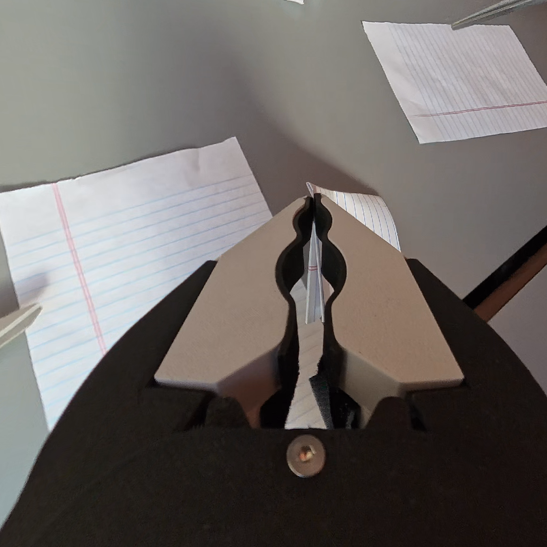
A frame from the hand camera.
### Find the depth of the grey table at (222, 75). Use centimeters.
around 22 cm

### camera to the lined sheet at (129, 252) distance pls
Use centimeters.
around 18 cm

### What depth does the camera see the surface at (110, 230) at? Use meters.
around 0.18 m

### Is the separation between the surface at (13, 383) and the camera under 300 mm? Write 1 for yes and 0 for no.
1

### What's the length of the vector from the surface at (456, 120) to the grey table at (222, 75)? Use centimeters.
around 19 cm

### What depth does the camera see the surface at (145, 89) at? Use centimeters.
around 21 cm

